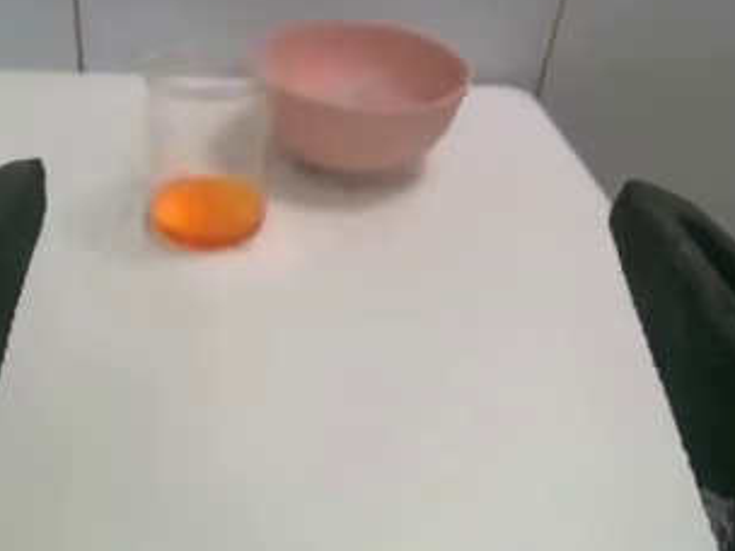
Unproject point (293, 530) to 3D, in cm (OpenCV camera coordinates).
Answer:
(-3.2, 10.6, 33.2)

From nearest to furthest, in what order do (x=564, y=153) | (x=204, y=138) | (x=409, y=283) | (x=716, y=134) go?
1. (x=204, y=138)
2. (x=409, y=283)
3. (x=564, y=153)
4. (x=716, y=134)

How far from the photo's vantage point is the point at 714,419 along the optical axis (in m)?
0.10

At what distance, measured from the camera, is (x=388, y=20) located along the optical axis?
0.65 meters

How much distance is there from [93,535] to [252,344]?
0.13 metres

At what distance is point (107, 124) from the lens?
1.836 ft

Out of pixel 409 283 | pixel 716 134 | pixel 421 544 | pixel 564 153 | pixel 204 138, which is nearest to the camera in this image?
pixel 421 544

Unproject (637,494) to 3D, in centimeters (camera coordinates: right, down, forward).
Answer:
(11.9, 9.7, 37.6)

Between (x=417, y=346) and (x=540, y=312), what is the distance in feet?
0.27

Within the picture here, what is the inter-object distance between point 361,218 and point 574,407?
17.7 centimetres

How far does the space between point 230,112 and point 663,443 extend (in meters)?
0.27

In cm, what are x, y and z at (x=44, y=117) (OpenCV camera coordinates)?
(-24.3, -11.9, 55.8)

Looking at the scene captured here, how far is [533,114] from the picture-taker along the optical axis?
0.66 meters

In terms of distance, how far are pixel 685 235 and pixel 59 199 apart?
445 millimetres

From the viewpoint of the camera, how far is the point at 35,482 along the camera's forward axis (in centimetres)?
32.7

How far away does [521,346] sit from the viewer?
0.44 meters

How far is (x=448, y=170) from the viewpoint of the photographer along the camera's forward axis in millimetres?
569

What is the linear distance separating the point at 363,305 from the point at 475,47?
33.1cm

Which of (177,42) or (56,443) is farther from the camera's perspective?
(177,42)

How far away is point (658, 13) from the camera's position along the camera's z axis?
2.255 ft

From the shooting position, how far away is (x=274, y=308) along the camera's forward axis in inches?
17.09

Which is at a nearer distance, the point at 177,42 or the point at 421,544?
the point at 421,544

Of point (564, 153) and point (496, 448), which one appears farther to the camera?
point (564, 153)
